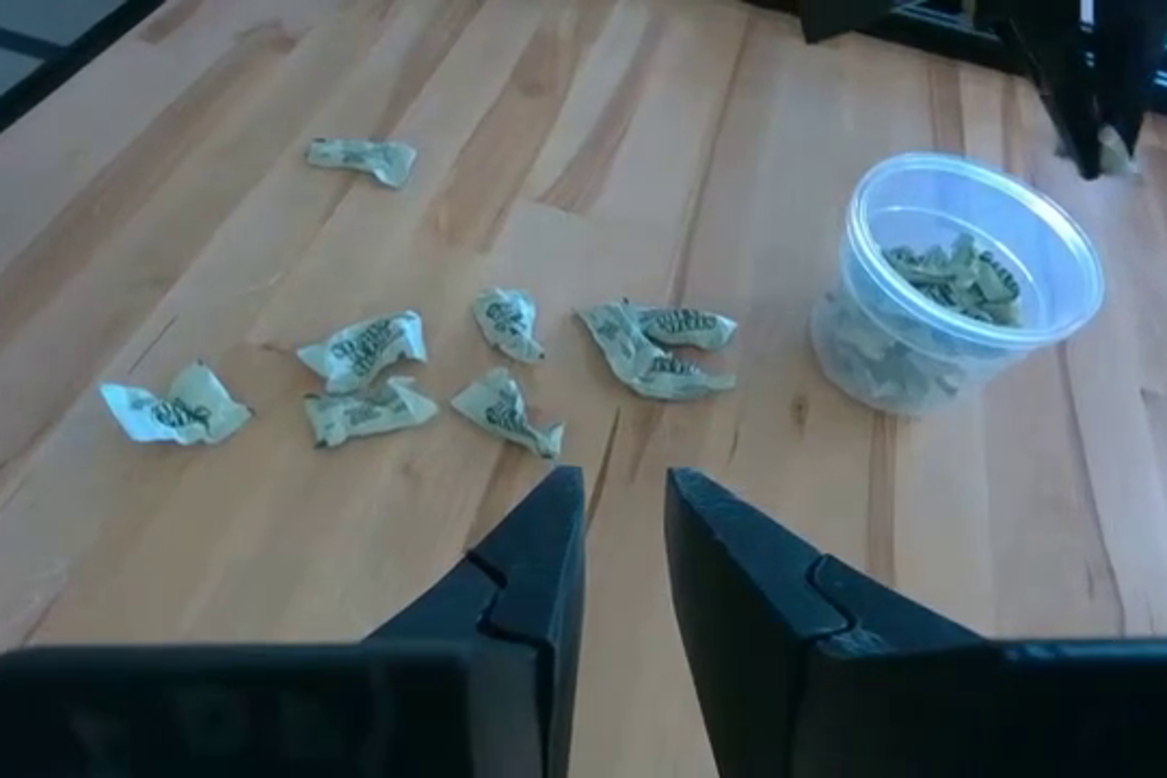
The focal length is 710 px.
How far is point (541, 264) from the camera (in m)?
0.367
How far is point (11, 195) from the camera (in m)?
0.352
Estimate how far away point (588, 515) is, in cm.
29.3
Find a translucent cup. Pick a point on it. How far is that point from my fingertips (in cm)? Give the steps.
Where the fingertips would meet: at (640, 505), depth ≈ 10.9 cm
Translucent cup: at (910, 355), depth ≈ 29.6 cm
Ahead = object depth − fingertip depth = 29.6 − 10.9 = 18.7 cm
Right of the fingertips ≈ 13.2 cm
Down from the fingertips ≈ -3.1 cm
Straight-line distance = √(ahead² + right² + down²) = √(18.7² + 13.2² + (-3.1)²) = 23.1 cm
